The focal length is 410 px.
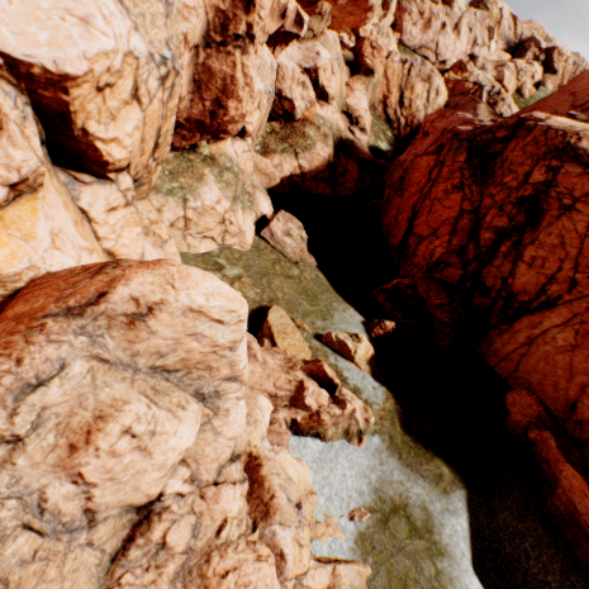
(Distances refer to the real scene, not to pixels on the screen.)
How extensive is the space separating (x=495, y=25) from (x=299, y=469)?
8201 centimetres

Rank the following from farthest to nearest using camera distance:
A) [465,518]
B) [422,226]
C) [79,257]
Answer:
[422,226] > [465,518] > [79,257]

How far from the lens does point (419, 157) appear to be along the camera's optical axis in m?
27.2

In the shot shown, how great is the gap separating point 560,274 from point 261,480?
17.4 metres

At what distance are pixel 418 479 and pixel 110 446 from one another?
36.4 ft

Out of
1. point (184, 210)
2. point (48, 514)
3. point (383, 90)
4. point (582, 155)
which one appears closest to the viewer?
point (48, 514)

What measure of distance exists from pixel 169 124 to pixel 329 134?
19.2 metres

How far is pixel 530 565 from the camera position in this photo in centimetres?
1295

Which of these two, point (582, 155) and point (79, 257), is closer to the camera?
point (79, 257)

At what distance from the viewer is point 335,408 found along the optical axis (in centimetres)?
1370

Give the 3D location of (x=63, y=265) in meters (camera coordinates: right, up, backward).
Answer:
(-4.98, 0.66, -8.96)

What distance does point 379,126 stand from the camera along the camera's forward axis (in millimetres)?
41748

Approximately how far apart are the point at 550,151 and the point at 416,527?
18412mm

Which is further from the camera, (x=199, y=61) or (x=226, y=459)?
(x=199, y=61)

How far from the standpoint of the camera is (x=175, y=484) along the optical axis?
821 cm

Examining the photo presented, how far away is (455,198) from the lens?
22531 millimetres

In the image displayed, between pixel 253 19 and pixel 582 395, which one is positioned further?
pixel 582 395

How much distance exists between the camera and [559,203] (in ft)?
62.6

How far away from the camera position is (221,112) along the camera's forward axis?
55.0ft

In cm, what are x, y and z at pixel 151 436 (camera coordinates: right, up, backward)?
(-243, -239, -719)

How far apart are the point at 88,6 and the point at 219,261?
1165 cm

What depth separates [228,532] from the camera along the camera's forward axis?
9.02 metres

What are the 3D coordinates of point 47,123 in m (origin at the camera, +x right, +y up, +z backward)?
(-5.39, 3.76, -8.85)
